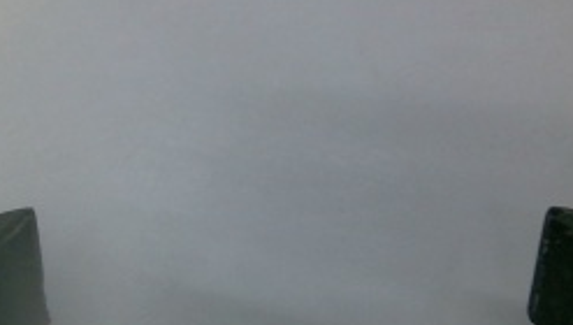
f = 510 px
- How big is the depth gap between the point at (147, 152) and the point at (284, 293)? Answer in a sentence.
- From the camera, the point at (147, 152) is more distant than the point at (284, 293) by 2.8 centimeters.
- Depth to the point at (409, 114), please. Answer in a sentence.
- As far as I can tell, the point at (409, 114) is 14.6 centimeters from the camera.
- Give the depth of the point at (281, 82) relative to the camera. Answer in a sentence.
- The point at (281, 82) appears at a camera distance of 15.8 centimeters.
- Please tell me the depth of the point at (242, 165) as seen from the camera. Answer in a sentence.
- The distance from the camera to the point at (242, 165) is 14.0 centimeters.
- What's the distance from my viewpoint to the point at (214, 168)? Answer in a sentence.
- The point at (214, 168) lies at roughly 14.1 centimeters from the camera.
- Estimate the camera's range to the point at (372, 247). Answer in a sentence.
- In camera coordinates, the point at (372, 247) has a depth of 12.3 centimeters.
- What's the straight distance from the point at (281, 82) over to the point at (372, 247)? Answer in a sentence.
- In the real scene, the point at (281, 82) and the point at (372, 247) are separated by 6.1 centimeters, point to point.
